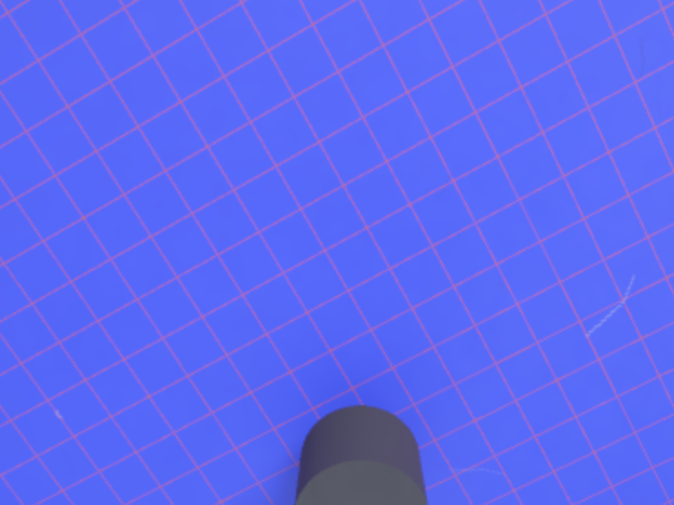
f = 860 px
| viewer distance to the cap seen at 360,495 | 6.2 inches |
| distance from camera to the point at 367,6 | 6.3 inches |
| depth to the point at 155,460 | 7.2 inches |
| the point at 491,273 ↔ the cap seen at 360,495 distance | 2.0 inches |
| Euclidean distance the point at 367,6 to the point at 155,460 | 4.0 inches |
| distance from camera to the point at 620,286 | 6.8 inches |
